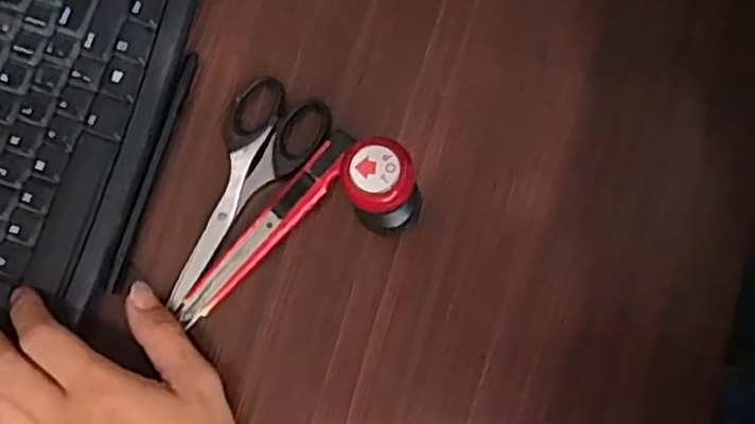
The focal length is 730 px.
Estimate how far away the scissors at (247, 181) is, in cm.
41.9
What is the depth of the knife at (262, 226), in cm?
41.0
